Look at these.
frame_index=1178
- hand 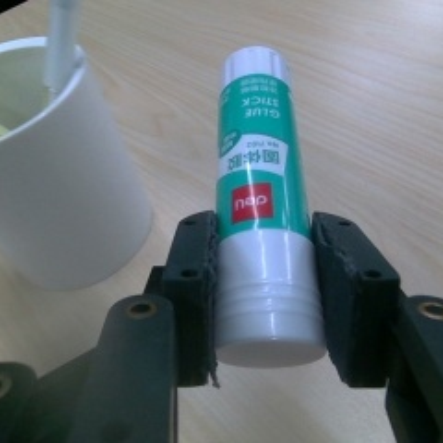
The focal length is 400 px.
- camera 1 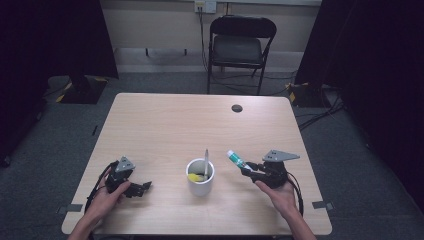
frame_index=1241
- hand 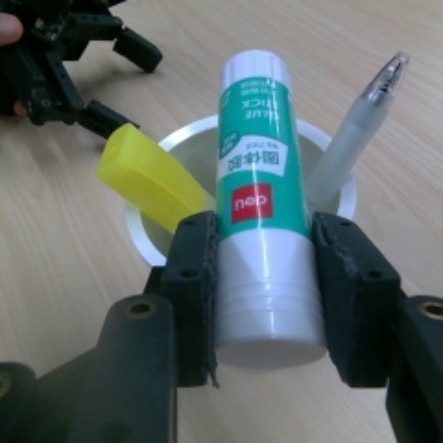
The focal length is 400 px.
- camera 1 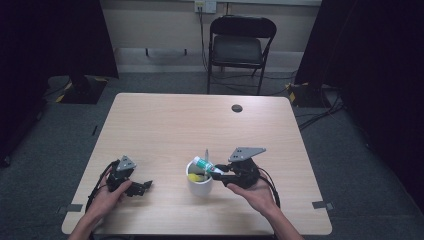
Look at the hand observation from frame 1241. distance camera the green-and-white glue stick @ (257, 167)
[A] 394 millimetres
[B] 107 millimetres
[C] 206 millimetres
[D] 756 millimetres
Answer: B
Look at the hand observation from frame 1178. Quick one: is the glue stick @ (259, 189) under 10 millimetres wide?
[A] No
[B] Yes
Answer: A
